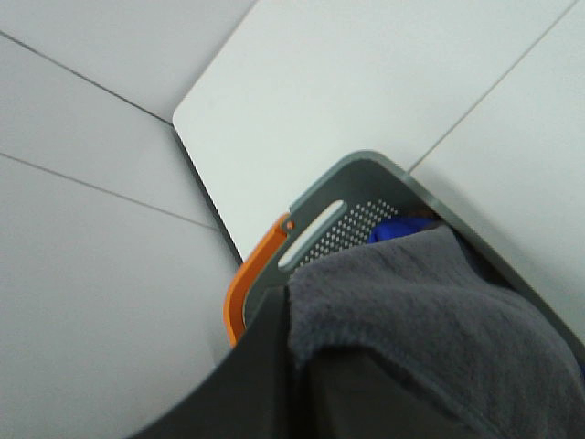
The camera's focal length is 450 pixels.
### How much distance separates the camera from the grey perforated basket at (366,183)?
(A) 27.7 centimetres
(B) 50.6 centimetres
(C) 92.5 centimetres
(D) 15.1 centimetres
B

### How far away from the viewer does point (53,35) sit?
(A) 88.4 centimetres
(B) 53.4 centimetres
A

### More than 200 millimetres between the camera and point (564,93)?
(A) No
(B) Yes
B

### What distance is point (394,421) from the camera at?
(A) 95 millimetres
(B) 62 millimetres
B

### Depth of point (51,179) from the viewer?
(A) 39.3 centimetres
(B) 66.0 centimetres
B

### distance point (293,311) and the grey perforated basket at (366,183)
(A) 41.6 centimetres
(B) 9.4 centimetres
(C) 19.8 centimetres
A

